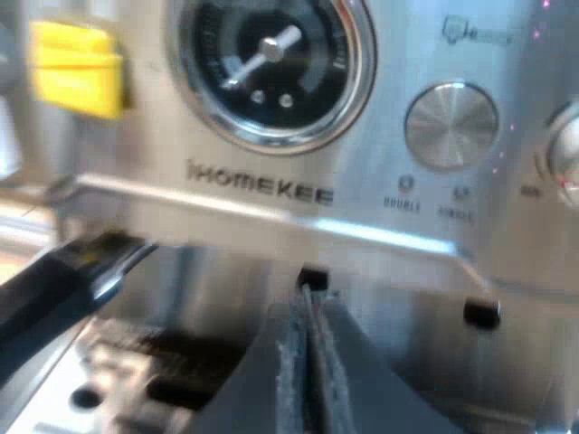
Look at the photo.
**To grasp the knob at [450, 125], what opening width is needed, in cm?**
Measured across, the knob at [450, 125] comes to 2.2 cm.

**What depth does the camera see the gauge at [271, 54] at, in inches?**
The gauge at [271, 54] lies at roughly 5.2 in from the camera.

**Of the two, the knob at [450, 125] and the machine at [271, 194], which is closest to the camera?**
For the knob at [450, 125] versus the machine at [271, 194], closer to the camera is the knob.

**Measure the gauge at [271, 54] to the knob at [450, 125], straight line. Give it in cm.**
Between the gauge at [271, 54] and the knob at [450, 125], the distance is 4.6 cm.

